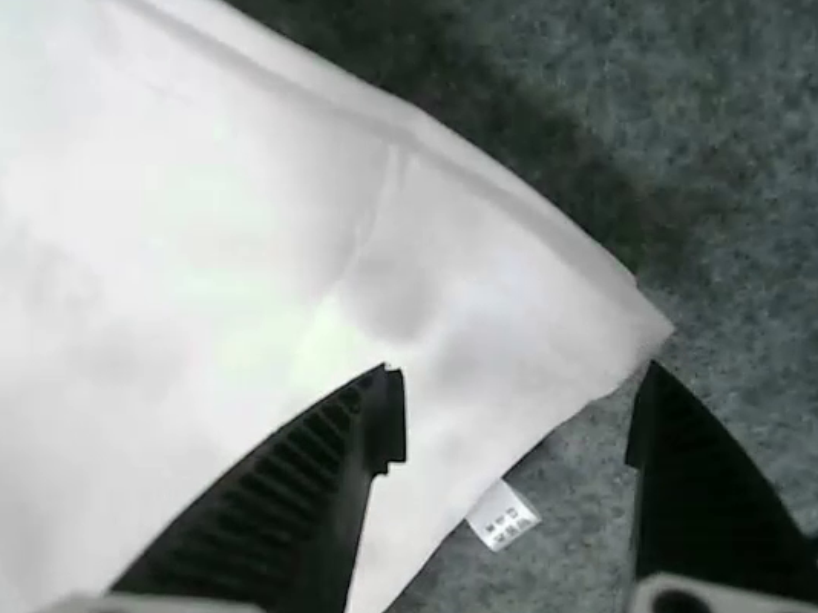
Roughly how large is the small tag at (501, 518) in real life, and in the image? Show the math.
Physical size: about 1.3 cm
Endpoints: (481, 498), (518, 535)
Apparent size = sqrt((518 - 481)^2 + (535 - 498)^2) = 52 px
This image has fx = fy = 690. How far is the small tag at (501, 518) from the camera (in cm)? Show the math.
Distance = focal length * physical size / apparent size = 690 * 1.3 / 52 = 17.2 cm
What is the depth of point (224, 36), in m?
0.128
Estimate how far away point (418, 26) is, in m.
0.125
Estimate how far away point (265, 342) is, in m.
0.153
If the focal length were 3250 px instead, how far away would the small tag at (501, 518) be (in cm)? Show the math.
Distance = focal length * physical size / apparent size = 3250 * 1.3 / 52 = 81.2 cm
